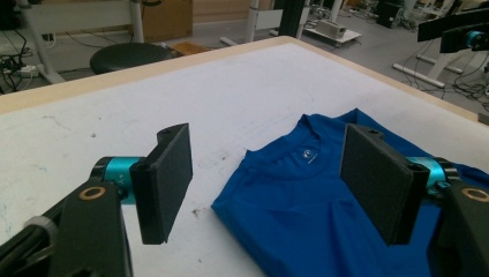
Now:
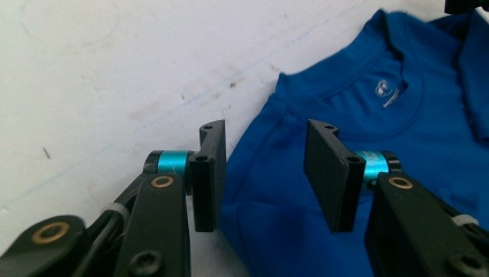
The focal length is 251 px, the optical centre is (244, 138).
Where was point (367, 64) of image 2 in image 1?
[298, 142]
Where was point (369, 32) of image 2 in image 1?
[300, 126]
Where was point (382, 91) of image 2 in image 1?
[306, 155]
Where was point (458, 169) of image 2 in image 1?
hidden
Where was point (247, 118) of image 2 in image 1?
[231, 173]
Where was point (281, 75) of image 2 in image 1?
[248, 151]
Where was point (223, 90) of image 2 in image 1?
[219, 161]
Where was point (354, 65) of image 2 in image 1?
[290, 143]
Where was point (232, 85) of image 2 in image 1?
[223, 158]
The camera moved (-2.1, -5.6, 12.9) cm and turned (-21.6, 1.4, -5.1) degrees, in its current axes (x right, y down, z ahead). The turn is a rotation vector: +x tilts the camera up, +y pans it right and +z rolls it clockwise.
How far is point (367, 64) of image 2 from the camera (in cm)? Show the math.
In image 1: (298, 142)
Lens distortion: small
With the camera's turn undone = (298, 142) rotated by (21.6, -1.4, 5.1) degrees = (299, 49)
Parallax in x = 299 - 367 = -68 px
Pixels from centre = 299 - 244 = 55 px
Depth = (focal length * move right - pixels from centre * move ahead) / parallax = (251 * (-2.1) - 55 * 12.9) / (-68) = (-527.1 - 709.5) / (-68) = -1236.6 / (-68) = 18.2 cm
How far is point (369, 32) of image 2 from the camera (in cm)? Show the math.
In image 1: (300, 126)
Lens distortion: small
With the camera's turn undone = (300, 126) rotated by (21.6, -1.4, 5.1) degrees = (304, 30)
Parallax in x = 304 - 369 = -65 px
Pixels from centre = 304 - 244 = 60 px
Depth = (focal length * move right - pixels from centre * move ahead) / parallax = (251 * (-2.1) - 60 * 12.9) / (-65) = (-527.1 - 774) / (-65) = -1301.1 / (-65) = 20.0 cm
